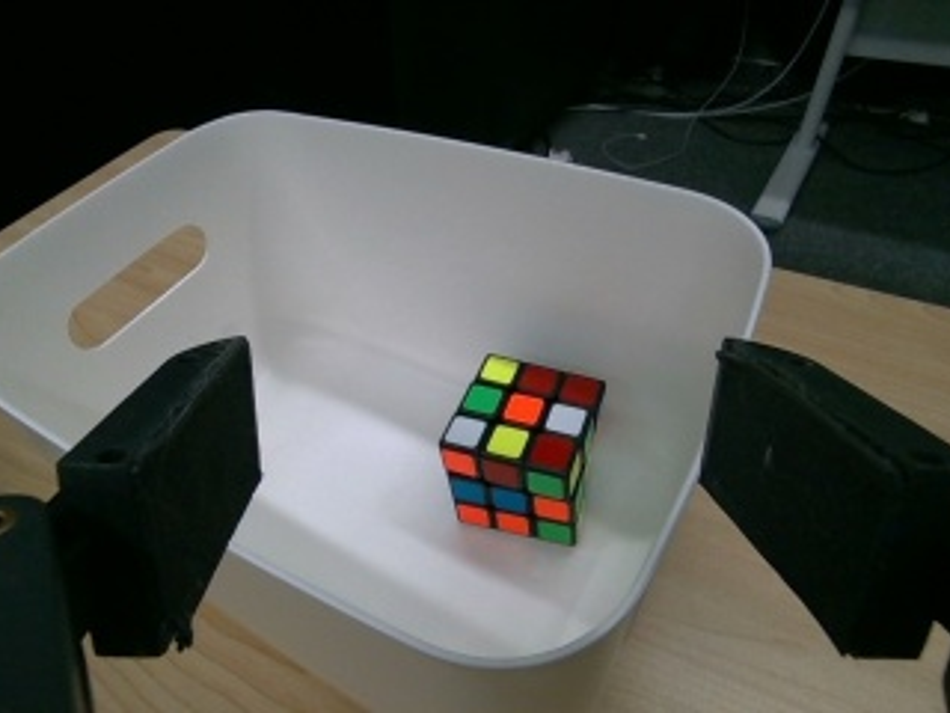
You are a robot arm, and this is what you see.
Q1. If two balls were rolled at equal speed straight from the camera, one to the scrambled puzzle cube at (515, 441) and one to the cut-out handle, which object would be hit first, the scrambled puzzle cube at (515, 441) or the cut-out handle?
A1. The scrambled puzzle cube.

Q2. Does dragging the cut-out handle rightward take it away from the middle of the image?
A2. No.

Q3. An arrow drawn on the photo from the cut-out handle to the scrambled puzzle cube at (515, 441) points which way horizontally, left or right?
A3. Right.

